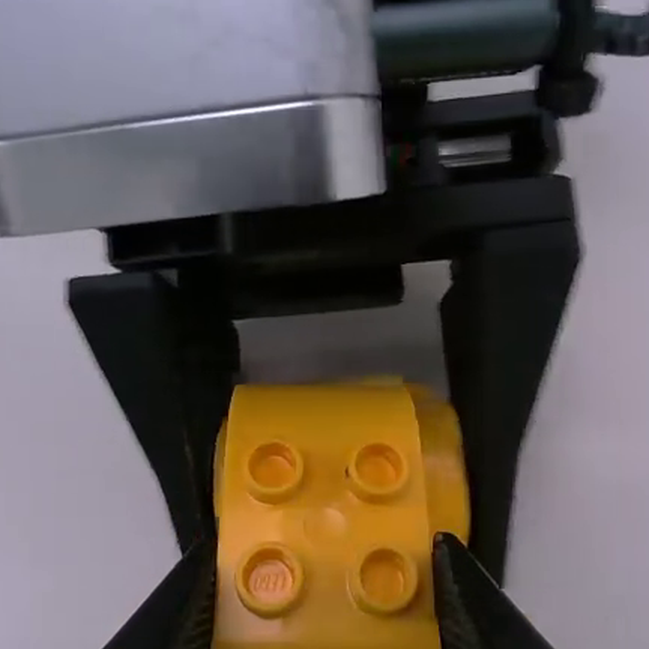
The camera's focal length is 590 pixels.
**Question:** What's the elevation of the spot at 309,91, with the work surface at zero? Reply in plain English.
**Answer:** It's 11.0 cm up.

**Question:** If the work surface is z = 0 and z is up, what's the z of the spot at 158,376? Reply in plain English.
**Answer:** It's 5.6 cm up.

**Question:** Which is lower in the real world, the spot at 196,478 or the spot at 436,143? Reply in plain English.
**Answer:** The spot at 196,478 is lower.

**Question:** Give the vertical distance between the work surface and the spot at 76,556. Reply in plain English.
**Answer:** Its height is 0.0 cm.

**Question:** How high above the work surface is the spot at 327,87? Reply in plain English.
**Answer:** Its height is 11.0 cm.

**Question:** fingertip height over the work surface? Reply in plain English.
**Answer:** I'd estimate 5.4 cm.

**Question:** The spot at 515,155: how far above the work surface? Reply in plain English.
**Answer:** It's 7.1 cm up.

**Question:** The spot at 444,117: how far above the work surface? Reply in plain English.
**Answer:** Its height is 8.1 cm.

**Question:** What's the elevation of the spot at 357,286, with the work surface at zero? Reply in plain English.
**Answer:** It's 3.4 cm up.

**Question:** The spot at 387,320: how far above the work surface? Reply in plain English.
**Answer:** Its height is 0.0 cm.

